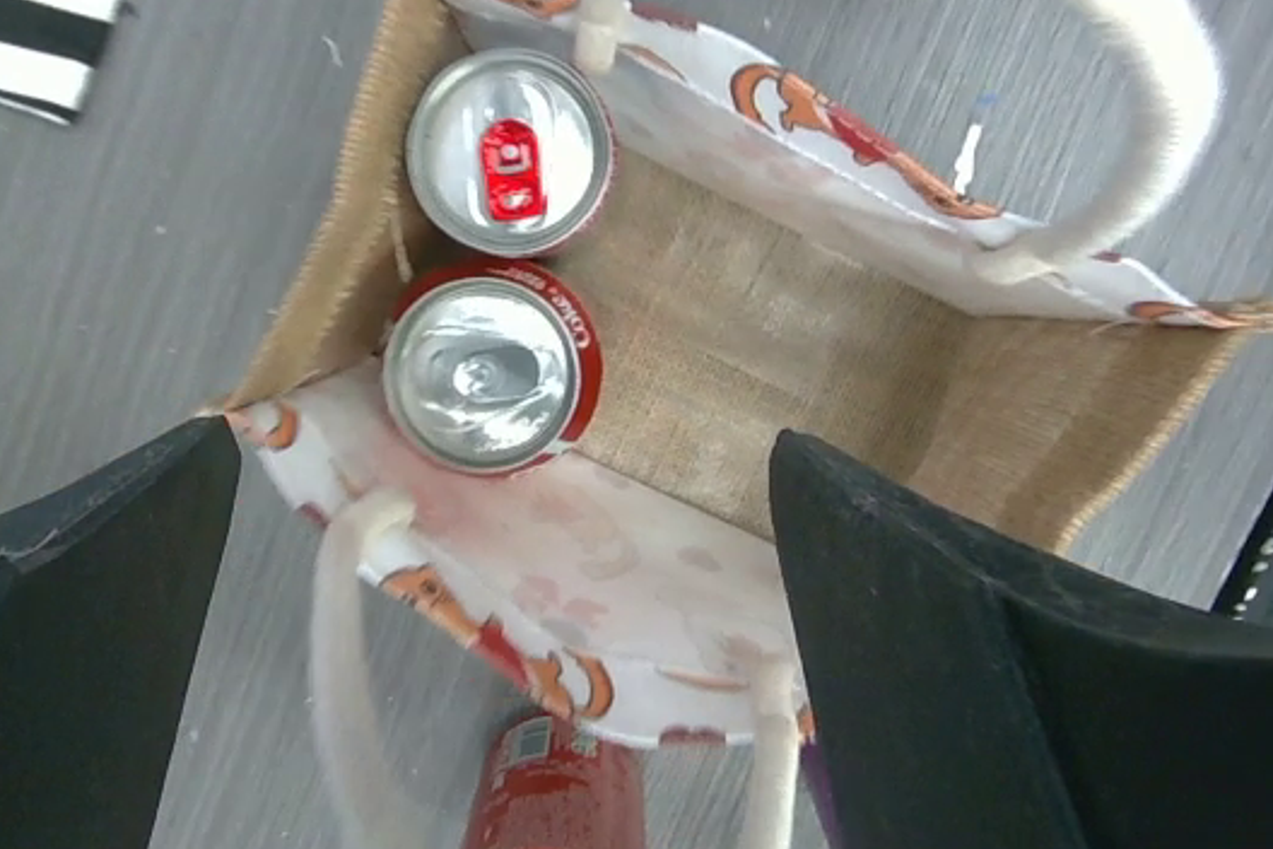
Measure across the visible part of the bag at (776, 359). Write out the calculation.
Physical size ~ 20.5 cm
Opposite edges: (275, 481), (1149, 270)
Apparent size = sqrt((1149 - 275)**2 + (481 - 270)**2) = 899 px
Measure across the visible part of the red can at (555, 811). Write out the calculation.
Physical size ~ 6.1 cm
Opposite edges: (473, 811), (642, 811)
Apparent size = 642 - 473 = 169 px
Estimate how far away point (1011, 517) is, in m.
0.232
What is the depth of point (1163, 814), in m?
0.062
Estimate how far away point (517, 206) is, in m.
0.237
